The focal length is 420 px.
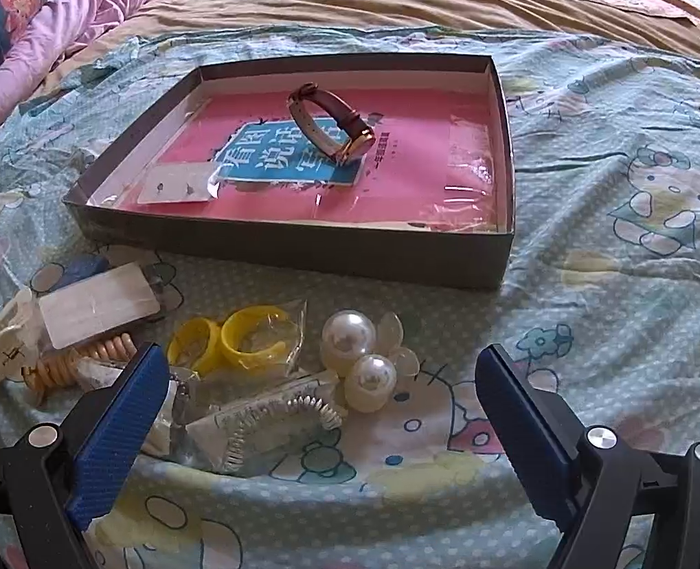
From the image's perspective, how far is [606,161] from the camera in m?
0.254

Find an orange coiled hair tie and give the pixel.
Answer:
(71, 357)

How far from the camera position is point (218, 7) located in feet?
2.204

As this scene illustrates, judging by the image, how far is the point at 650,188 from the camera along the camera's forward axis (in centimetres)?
23.5

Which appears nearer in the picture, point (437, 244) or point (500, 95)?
point (437, 244)

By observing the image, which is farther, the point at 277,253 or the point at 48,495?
the point at 277,253

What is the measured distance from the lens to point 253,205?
0.281m

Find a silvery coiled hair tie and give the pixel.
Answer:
(269, 414)

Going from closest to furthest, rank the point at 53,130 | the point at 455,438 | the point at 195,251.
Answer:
the point at 455,438 → the point at 195,251 → the point at 53,130

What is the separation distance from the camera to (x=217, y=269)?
0.252 m

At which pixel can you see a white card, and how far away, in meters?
(95, 310), 0.210 meters

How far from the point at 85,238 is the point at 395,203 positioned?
243mm

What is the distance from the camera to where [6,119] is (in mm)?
524

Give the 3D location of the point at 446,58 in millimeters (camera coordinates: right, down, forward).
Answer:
(90, -198, 330)

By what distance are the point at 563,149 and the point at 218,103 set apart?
33.1 cm

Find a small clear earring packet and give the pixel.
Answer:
[178, 191]

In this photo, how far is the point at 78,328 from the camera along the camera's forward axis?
200 mm

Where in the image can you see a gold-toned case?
(332, 128)

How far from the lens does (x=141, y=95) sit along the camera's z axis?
447mm

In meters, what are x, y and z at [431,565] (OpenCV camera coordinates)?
(0.033, 0.111, 0.136)

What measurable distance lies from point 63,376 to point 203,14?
753 millimetres

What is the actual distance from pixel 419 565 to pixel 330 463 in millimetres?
61

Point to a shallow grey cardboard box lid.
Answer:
(297, 253)
